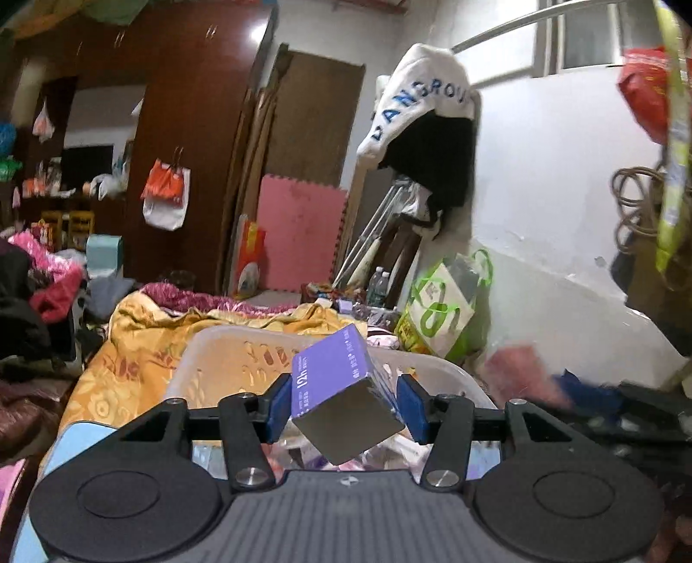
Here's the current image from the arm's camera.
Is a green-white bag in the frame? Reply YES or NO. YES
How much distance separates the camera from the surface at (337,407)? That's 13 centimeters.
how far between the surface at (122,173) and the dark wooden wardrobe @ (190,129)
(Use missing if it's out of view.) Somewhere around 73 centimeters.
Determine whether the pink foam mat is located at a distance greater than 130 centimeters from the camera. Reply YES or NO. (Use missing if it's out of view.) YES
